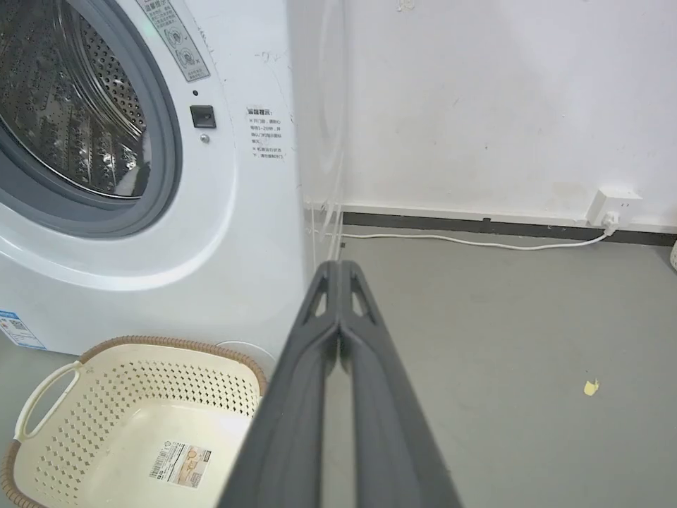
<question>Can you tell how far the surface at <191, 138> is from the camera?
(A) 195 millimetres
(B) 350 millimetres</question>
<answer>B</answer>
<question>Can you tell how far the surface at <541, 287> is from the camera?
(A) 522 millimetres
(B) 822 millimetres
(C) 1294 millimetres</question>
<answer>B</answer>
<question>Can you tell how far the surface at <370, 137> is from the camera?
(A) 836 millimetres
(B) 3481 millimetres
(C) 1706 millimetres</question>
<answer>A</answer>
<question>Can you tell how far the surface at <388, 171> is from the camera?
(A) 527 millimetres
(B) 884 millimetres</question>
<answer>B</answer>
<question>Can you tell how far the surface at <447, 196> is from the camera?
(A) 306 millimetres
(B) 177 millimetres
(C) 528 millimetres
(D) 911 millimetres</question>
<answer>D</answer>
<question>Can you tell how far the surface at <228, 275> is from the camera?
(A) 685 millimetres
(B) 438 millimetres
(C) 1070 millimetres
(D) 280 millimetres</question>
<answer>B</answer>
